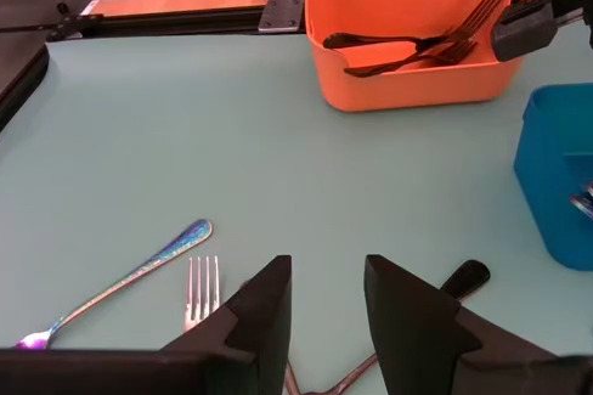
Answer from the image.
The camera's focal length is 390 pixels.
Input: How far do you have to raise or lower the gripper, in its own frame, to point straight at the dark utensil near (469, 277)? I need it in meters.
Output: 0.085 m down
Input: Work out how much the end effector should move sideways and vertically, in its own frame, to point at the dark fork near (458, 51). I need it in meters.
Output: 0.169 m right, 0.064 m up
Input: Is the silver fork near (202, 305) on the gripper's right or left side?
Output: Left
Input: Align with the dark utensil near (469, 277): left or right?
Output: Right
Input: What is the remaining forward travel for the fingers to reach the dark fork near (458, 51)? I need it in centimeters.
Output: 35.3 cm
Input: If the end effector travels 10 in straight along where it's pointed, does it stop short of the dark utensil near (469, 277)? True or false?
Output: False
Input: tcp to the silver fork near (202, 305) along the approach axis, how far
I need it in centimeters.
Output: 14.0 cm
